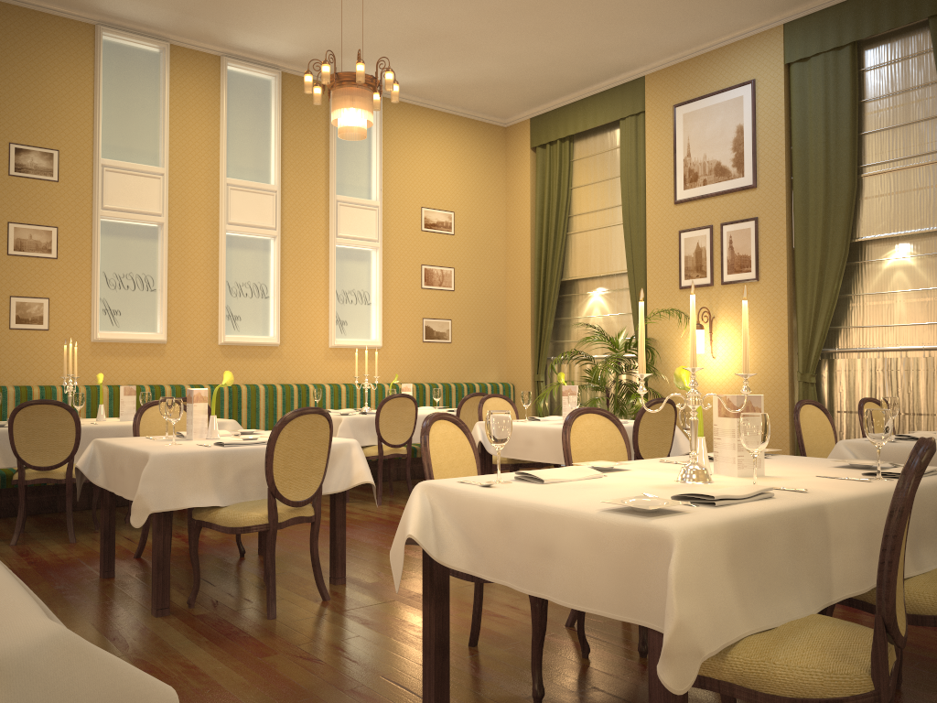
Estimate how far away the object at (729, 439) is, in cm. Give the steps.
Endpoints: (737, 393), (739, 476)
Physical size ≈ 28.0 cm
Size in pixels = √((739 − 737)² + (476 − 393)²) = 83 px
Focal length ≈ 810 px
Distance = focal length × physical size ÷ size in pixels = 810 × 28.0 ÷ 83 = 273.3 cm
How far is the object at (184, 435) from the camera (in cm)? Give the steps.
Endpoints: (176, 435), (231, 433)
Physical size ≈ 31.3 cm
Size in pixels = √((231 − 176)² + (435 − 433)²) = 55 px
Distance = focal length × physical size ÷ size in pixels = 810 × 31.3 ÷ 55 = 461.0 cm
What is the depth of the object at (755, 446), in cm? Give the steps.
Endpoints: (754, 412), (754, 484)
Physical size ≈ 20.8 cm
Size in pixels = 484 − 412 = 72 px
Distance = focal length × physical size ÷ size in pixels = 810 × 20.8 ÷ 72 = 234.0 cm
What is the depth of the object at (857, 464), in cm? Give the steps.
Endpoints: (828, 459), (893, 465)
Physical size ≈ 24.0 cm
Size in pixels = √((893 − 828)² + (465 − 459)²) = 65 px
Distance = focal length × physical size ÷ size in pixels = 810 × 24.0 ÷ 65 = 299.1 cm
